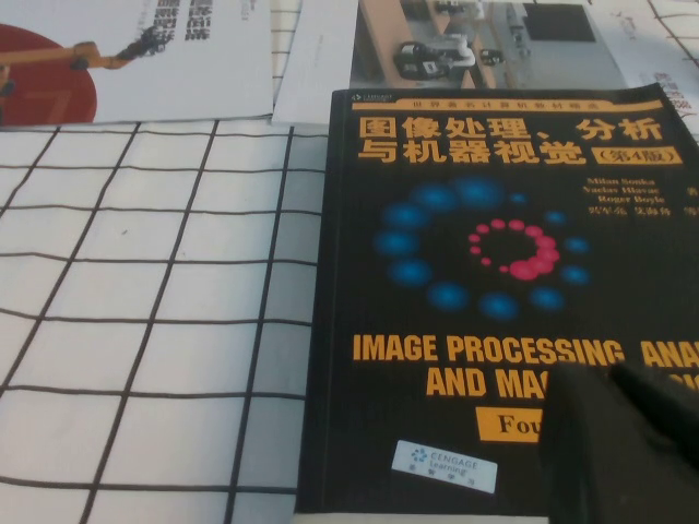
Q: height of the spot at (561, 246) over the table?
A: 1.3 inches
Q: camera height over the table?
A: 8.5 inches
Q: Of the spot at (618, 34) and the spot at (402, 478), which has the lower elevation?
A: the spot at (618, 34)
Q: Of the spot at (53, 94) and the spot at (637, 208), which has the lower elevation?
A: the spot at (53, 94)
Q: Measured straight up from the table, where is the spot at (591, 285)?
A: 1.4 inches
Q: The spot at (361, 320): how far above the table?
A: 1.3 inches
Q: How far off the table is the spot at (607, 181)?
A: 1.3 inches
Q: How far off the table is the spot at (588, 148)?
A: 1.3 inches
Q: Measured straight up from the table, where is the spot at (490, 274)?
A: 1.3 inches
